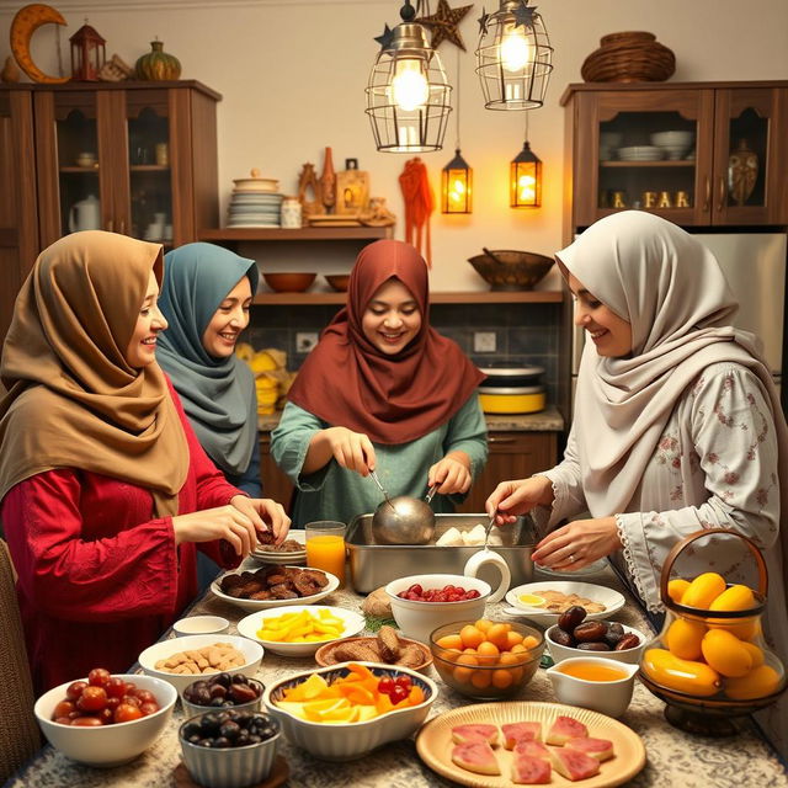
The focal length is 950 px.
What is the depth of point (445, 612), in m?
1.61
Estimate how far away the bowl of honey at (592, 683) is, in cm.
135.9
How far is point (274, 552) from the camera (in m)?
2.10
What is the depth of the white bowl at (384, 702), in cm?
123.9
